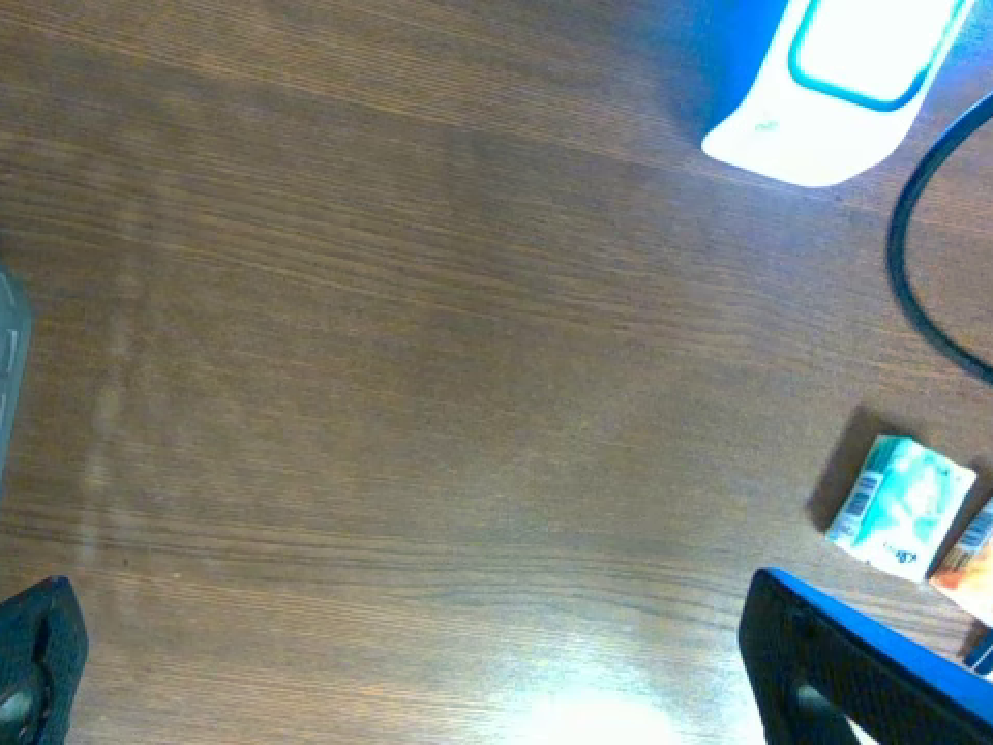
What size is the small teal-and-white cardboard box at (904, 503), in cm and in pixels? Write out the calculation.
True size ≈ 7.8 cm
Opposite edges: (872, 565), (933, 450)
Size in the image = √((933 − 872)² + (565 − 450)²) = 130 px
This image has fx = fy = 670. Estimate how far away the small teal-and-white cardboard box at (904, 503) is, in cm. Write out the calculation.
Depth = focal length × true size / size in the image = 670 × 7.8 / 130 = 40.2 cm
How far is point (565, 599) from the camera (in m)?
0.40
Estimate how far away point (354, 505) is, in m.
0.39
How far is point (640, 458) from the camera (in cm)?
40.5
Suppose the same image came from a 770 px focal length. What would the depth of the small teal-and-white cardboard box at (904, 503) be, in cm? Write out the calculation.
Depth = focal length × true size / size in the image = 770 × 7.8 / 130 = 46.2 cm
